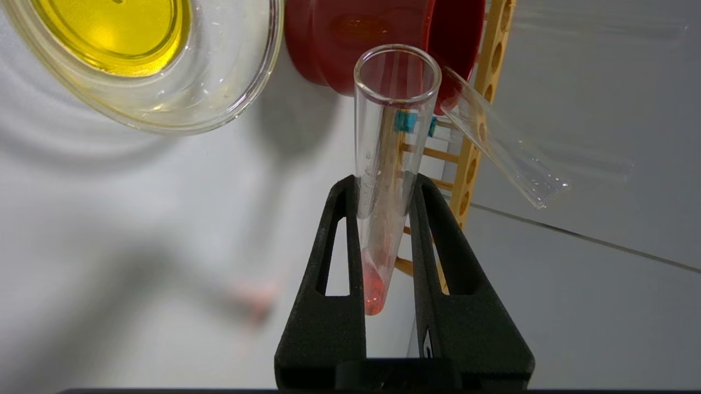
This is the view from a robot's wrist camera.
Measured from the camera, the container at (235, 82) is 5.9 inches away.
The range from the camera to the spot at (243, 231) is 8.5 inches.
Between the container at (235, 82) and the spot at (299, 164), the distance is 3.9 inches.
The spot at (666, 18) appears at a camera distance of 14.0 inches.
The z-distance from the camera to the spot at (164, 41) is 5.8 inches.
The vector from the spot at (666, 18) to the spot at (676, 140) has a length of 4.9 inches.
